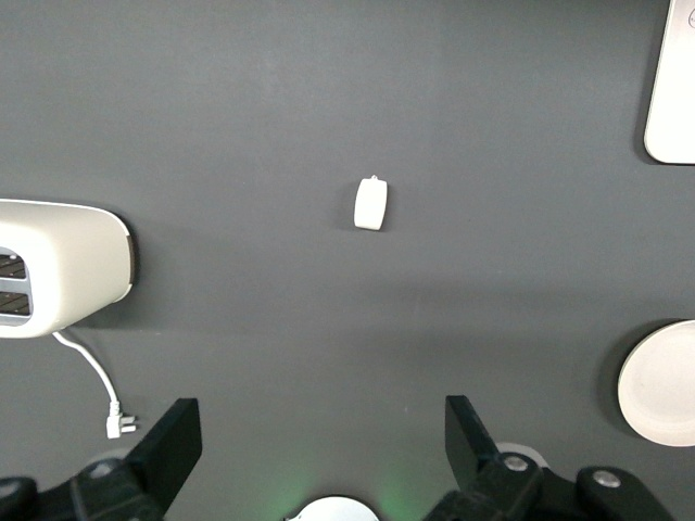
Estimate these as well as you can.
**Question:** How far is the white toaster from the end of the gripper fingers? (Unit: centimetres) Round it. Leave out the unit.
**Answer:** 42

